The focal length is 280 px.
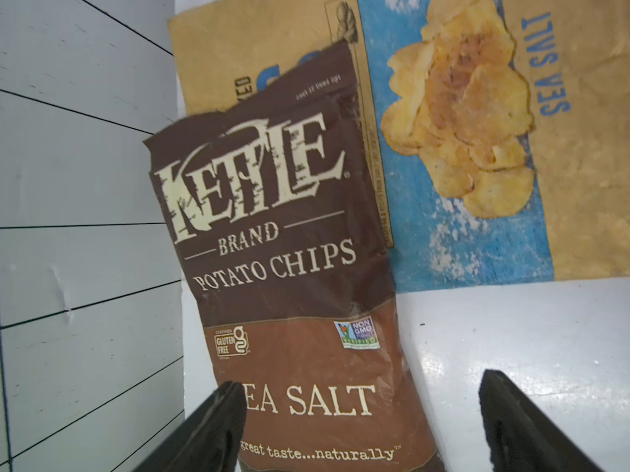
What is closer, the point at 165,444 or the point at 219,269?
the point at 165,444

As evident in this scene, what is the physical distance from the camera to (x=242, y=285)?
0.191 meters

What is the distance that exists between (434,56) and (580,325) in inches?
6.52

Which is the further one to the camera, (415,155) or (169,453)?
(415,155)

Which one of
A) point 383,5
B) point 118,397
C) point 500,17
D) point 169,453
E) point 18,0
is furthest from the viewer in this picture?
point 118,397

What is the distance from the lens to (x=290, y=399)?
18.3 cm

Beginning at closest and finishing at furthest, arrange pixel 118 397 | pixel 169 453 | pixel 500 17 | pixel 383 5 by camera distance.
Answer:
pixel 169 453, pixel 500 17, pixel 383 5, pixel 118 397

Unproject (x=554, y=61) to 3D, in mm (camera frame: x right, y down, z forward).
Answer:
(120, -82, 126)

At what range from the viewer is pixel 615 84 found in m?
0.115

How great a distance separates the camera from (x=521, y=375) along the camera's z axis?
155 mm

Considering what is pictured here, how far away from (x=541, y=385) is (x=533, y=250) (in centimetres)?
8.3

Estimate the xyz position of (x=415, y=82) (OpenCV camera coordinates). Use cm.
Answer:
(5.8, -8.3, 15.3)

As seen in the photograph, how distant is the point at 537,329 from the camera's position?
0.492ft

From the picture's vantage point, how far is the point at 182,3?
0.770ft

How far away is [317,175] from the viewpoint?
15.4 centimetres

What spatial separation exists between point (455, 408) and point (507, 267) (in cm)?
9.8

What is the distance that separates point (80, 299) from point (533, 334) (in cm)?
35.1

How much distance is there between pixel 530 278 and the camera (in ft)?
0.431

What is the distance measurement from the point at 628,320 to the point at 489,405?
129 mm

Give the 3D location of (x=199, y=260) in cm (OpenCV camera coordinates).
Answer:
(-7.8, 1.6, 20.2)

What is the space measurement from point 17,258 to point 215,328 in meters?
0.157

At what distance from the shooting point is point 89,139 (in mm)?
271

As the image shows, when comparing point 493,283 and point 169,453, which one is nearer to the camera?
point 169,453
